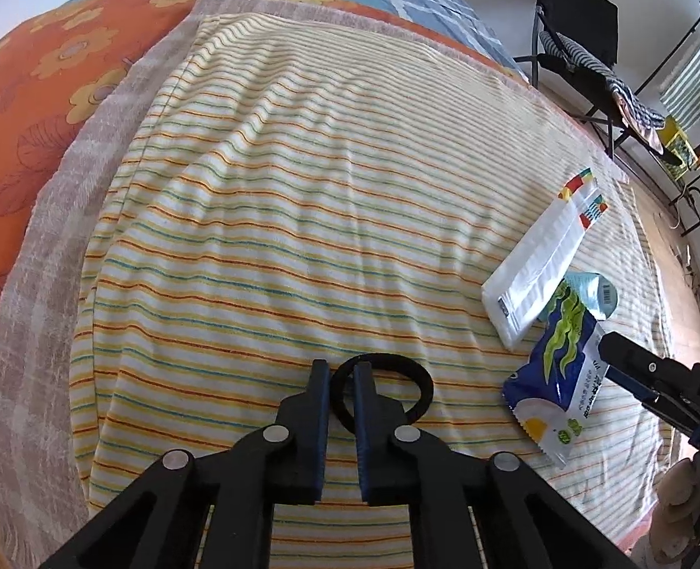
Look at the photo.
Is the surface at <454, 97> further back in the scene than the surface at <472, 185>? (yes/no) -> Yes.
what depth is the surface at <577, 277> at -> 0.190 m.
Guess how far the surface at <491, 288> is from the lens. -> 0.153 m.
Work out whether the surface at <229, 466> or the surface at <261, 183> is the more distant one. -> The surface at <261, 183>.
Camera distance of the surface at <332, 450>? -> 0.114 m.
In the actual world, the surface at <332, 450> is how far from the surface at <491, 288>? -> 0.107 m.
Estimate how far the surface at <472, 185> lies from the surface at <229, 466> in the physical scene. -> 0.201 m.
